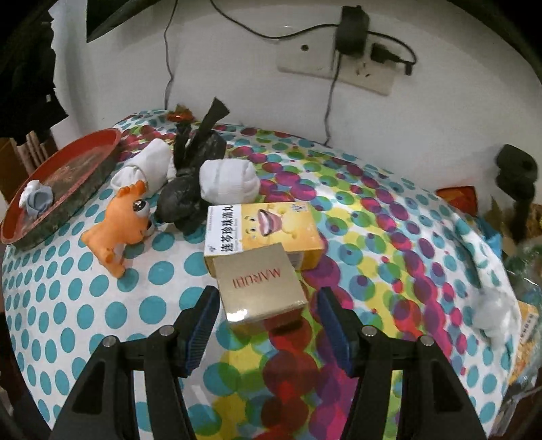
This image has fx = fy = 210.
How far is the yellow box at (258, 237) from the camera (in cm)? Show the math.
Physical span ≈ 8.4 cm
Opposite edges: (204, 242), (318, 232)
Span in the image = sqrt((318 - 204)^2 + (242 - 232)^2) = 114 px
Depth = focal length * physical span / span in the image = 210 * 8.4 / 114 = 15.5 cm
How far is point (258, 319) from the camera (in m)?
0.101
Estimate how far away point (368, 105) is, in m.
0.230
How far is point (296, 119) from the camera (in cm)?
30.3
